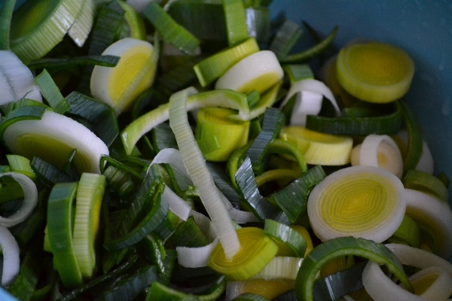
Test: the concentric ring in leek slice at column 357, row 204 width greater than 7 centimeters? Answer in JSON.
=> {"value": false}
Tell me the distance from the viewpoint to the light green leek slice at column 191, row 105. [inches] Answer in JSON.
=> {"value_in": 8.9}
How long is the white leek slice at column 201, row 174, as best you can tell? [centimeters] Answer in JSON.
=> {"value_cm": 5.1}
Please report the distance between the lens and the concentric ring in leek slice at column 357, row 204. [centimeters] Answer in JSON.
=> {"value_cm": 21.1}
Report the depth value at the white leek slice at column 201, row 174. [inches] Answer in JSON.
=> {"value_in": 7.8}
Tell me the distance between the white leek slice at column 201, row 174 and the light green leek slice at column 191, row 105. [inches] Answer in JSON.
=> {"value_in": 1.4}
